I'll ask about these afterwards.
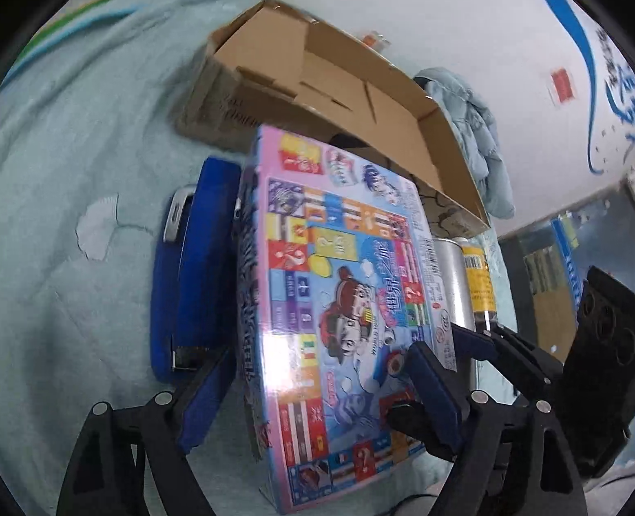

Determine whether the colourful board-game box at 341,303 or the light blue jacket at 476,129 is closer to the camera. The colourful board-game box
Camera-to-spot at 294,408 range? About 3.2 inches
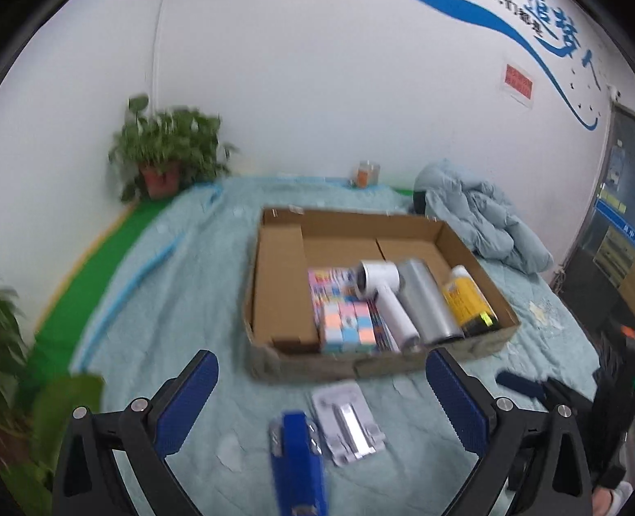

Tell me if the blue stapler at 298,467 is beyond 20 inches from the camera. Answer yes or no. No
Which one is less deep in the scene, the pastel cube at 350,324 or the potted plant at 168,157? The pastel cube
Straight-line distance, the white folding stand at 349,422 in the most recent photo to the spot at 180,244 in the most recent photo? About 19.6 inches
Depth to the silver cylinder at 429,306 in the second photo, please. About 13.9 inches
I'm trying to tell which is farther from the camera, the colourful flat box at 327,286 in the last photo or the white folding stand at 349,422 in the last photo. The colourful flat box
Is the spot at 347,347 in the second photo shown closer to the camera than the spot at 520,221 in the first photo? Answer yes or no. Yes
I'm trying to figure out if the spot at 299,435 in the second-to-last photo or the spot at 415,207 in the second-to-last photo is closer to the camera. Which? The spot at 299,435 in the second-to-last photo
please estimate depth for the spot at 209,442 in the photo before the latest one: About 4.6 inches
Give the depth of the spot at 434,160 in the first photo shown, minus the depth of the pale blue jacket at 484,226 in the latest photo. -4.2 inches
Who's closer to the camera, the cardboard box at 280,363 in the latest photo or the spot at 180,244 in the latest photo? The cardboard box at 280,363 in the latest photo
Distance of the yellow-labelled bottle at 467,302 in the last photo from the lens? About 14.2 inches
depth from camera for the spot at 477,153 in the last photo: About 39.0 inches
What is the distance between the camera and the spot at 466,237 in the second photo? About 24.3 inches
